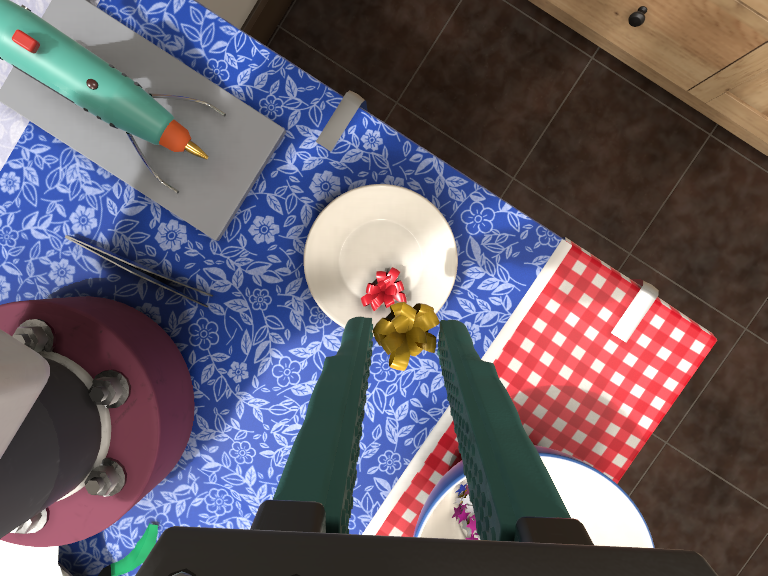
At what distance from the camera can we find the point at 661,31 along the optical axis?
2.759 feet

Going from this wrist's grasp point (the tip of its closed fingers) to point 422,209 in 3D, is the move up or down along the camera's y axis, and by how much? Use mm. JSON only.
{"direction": "up", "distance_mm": 77}

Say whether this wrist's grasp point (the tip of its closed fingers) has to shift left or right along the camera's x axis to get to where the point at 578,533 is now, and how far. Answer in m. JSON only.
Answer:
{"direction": "right", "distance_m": 0.025}

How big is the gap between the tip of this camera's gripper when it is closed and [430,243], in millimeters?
118

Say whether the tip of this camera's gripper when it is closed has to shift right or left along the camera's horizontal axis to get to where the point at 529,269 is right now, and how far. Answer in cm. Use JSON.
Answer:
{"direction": "right", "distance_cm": 10.3}

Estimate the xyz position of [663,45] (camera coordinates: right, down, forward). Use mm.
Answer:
(662, -574, 867)

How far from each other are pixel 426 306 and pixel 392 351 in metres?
0.025

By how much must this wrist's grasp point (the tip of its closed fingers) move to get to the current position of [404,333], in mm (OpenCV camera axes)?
(0, -1, 0)

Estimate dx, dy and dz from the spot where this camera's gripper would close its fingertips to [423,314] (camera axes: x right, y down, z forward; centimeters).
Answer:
(0.8, -1.0, -0.4)

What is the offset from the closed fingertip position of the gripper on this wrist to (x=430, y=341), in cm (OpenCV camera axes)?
(1.1, 0.2, -0.4)

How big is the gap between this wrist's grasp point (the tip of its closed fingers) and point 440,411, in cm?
14.8

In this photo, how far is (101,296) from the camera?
290mm

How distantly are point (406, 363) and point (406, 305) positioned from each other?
2.6cm

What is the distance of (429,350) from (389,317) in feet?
0.079

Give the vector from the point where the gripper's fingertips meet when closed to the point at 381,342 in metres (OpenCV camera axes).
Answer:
(-0.011, 0.003, -0.005)

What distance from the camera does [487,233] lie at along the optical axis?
282 millimetres

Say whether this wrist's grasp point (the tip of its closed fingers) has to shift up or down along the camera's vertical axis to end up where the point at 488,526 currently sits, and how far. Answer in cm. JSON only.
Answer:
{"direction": "down", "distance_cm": 2.8}

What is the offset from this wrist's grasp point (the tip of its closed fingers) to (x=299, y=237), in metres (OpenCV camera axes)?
(-0.076, -0.061, 0.119)

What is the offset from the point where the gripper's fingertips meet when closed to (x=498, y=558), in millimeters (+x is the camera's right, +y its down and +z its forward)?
(7, 17, -114)

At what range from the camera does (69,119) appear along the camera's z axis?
27.8 cm
